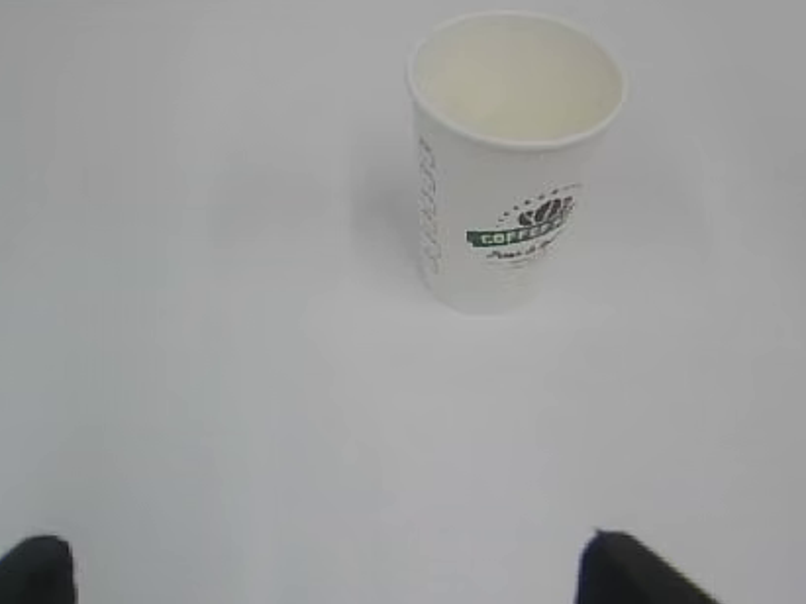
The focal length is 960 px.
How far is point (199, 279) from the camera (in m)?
0.478
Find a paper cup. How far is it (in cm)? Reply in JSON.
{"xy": [518, 91], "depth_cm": 43.5}
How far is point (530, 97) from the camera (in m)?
0.435
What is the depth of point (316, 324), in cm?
46.1
